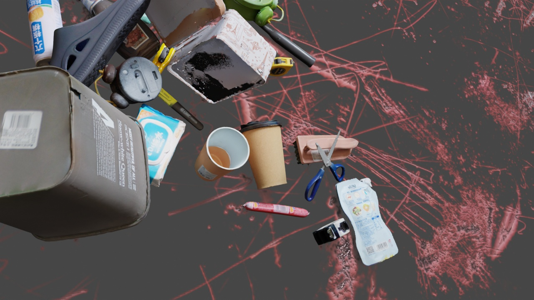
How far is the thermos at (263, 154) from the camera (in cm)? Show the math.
Edge pixels: (257, 121), (271, 186)
Physical size across the line of sight ≈ 13.7 cm
Apparent size = √((271 - 257)² + (186 - 121)²) = 66 px
Focal length ≈ 380 px
Depth = focal length · physical size / apparent size = 380 · 13.7 / 66 = 78.9 cm
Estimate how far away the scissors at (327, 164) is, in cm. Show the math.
Edge pixels: (340, 130), (307, 200)
Physical size across the line of sight ≈ 16.8 cm
Apparent size = √((340 - 307)² + (200 - 130)²) = 77 px
Depth = focal length · physical size / apparent size = 380 · 16.8 / 77 = 82.9 cm
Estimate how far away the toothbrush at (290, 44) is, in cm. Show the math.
Edge pixels: (261, 26), (313, 64)
Physical size across the line of sight ≈ 15.7 cm
Apparent size = √((313 - 261)² + (64 - 26)²) = 64 px
Depth = focal length · physical size / apparent size = 380 · 15.7 / 64 = 93.2 cm
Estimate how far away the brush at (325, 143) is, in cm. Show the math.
Edge pixels: (293, 143), (358, 142)
Physical size across the line of sight ≈ 14.5 cm
Apparent size = √((358 - 293)² + (143 - 142)²) = 65 px
Depth = focal length · physical size / apparent size = 380 · 14.5 / 65 = 84.8 cm
